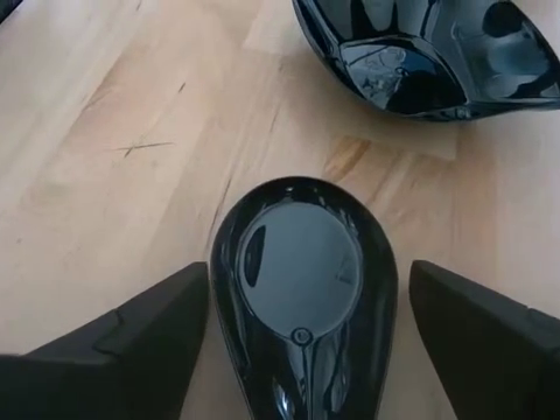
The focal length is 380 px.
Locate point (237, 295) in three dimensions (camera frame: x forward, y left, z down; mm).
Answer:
(95, 11, 21)

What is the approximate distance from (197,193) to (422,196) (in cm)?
7.6

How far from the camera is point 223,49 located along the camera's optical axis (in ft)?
0.517

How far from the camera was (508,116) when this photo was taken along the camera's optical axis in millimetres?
149

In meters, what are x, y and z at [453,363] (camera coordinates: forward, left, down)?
(0.085, -0.039, 0.035)

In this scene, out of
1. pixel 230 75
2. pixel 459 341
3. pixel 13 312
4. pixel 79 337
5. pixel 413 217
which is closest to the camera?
pixel 79 337

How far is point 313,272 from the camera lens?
0.098 meters

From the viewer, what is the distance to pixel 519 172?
0.136 metres

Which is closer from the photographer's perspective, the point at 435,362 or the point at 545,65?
the point at 435,362

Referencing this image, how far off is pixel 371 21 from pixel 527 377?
12.5cm

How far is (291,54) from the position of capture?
0.158m

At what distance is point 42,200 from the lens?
0.120 m

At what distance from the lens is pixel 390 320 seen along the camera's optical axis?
0.097 meters

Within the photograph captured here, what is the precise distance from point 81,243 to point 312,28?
10.6 centimetres

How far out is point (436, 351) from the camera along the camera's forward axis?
0.092m

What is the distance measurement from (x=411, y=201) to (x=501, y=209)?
0.031 m

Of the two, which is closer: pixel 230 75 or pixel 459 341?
pixel 459 341
